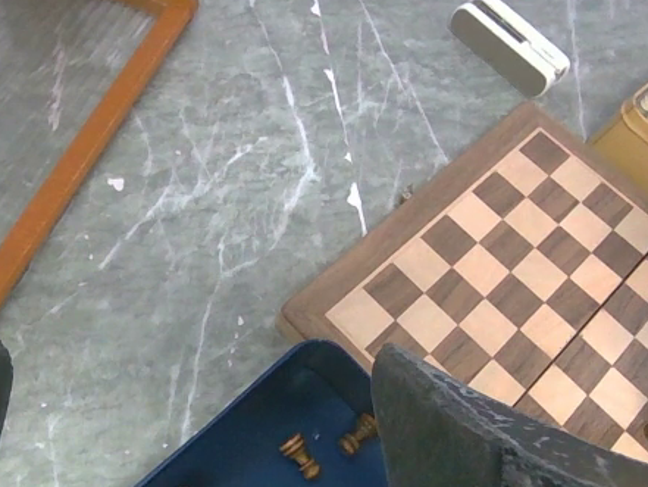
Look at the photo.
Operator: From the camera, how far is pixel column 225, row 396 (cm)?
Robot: About 39.7 centimeters.
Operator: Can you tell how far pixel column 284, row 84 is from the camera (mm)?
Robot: About 530 millimeters.
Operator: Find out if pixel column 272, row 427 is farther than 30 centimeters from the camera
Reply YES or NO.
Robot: YES.
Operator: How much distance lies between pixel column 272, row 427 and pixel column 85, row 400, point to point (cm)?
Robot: About 11.8 centimeters.
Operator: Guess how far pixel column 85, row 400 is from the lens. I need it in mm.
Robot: About 371 millimeters.
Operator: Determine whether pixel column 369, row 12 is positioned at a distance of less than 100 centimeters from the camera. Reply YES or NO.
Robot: YES.
